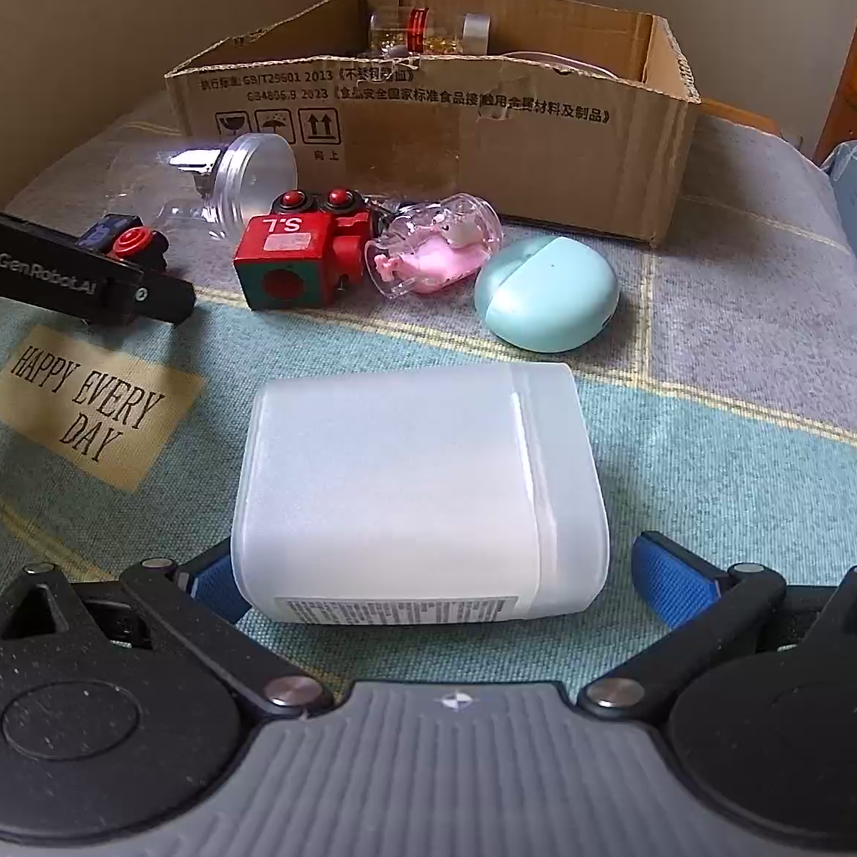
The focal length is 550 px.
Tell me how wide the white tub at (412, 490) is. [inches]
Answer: Somewhere near 3.0 in.
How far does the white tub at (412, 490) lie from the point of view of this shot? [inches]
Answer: Somewhere near 4.3 in.
